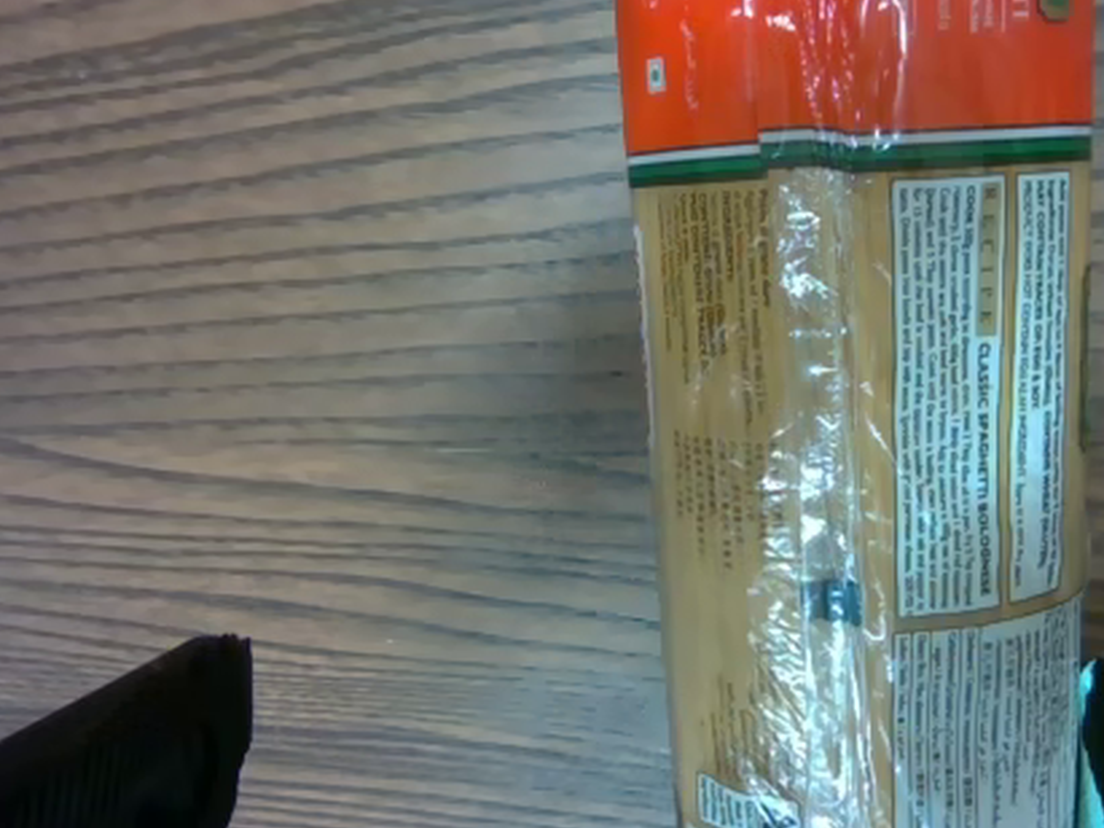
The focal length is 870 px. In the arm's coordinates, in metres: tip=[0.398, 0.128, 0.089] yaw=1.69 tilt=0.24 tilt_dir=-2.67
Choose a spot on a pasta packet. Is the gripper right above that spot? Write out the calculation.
Pasta packet: pixel (858, 372)
Going straight down, the gripper lands at: (705, 487)
Error right in the image ≈ 0.025 m
Error up in the image ≈ 0.024 m
Image right, in the arm's axes = (cos(yaw), sin(yaw)) = (cos(1.69), sin(1.69)) = (-0.119, 0.993)
Image up, in the arm's axes = (-sin(yaw), cos(yaw)) = (-0.993, -0.119)
Move = error right × image right + error up × image up = 0.025 × (-0.119, 0.993) + 0.024 × (-0.993, -0.119) = (-0.027, 0.022) m
Target = tip + move = (0.398, 0.128) + (-0.027, 0.022) = (0.371, 0.150) m
Length of the move = √((-0.027)² + 0.022²) = 0.035 m
Lined up (within 0.02 m)? 0.035 ≥ 0.02, so no
